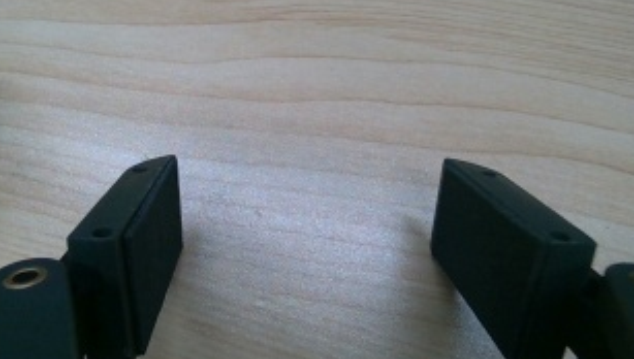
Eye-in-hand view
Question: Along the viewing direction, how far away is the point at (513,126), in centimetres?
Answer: roughly 13.4 centimetres

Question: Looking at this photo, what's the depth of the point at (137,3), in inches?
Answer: roughly 5.6 inches

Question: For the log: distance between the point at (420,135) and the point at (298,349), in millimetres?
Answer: roughly 67 millimetres

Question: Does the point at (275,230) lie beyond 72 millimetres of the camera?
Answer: yes

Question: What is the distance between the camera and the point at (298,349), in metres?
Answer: roughly 0.099 metres

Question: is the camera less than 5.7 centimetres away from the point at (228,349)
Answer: no

